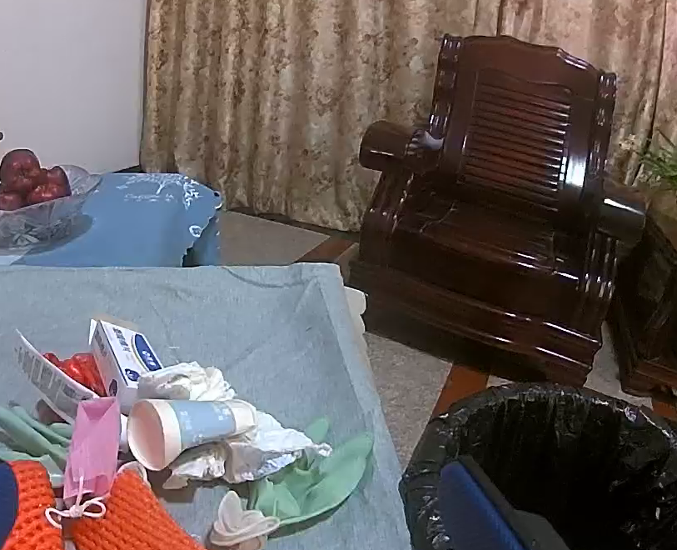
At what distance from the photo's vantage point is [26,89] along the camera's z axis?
1787mm

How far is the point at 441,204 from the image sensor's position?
178.1cm

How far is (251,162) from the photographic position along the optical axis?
8.102 feet

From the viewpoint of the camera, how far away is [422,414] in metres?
1.270

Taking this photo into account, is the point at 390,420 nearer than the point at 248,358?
No

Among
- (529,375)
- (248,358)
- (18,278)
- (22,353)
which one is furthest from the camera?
(529,375)

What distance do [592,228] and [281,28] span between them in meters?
1.635

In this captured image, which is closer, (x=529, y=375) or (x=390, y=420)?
(x=390, y=420)

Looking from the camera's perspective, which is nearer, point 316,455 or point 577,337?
point 316,455

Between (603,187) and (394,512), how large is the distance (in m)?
1.214

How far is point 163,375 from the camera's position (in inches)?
14.76

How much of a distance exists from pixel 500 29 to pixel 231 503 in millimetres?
2047

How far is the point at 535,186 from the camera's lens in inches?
70.99

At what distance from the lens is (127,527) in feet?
0.897

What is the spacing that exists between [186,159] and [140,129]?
34.1 centimetres

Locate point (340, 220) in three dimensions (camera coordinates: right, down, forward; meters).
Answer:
(0.012, -0.259, 2.443)

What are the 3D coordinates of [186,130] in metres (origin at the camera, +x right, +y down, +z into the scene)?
(-0.766, -0.768, 2.523)

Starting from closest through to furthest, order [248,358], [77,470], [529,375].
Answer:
[77,470]
[248,358]
[529,375]

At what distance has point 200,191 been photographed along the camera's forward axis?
118.6 centimetres

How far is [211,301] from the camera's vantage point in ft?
1.964

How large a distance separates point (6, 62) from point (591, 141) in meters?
2.287

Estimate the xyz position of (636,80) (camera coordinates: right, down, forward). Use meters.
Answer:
(1.235, -0.786, 1.705)

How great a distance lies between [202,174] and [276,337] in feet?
7.207
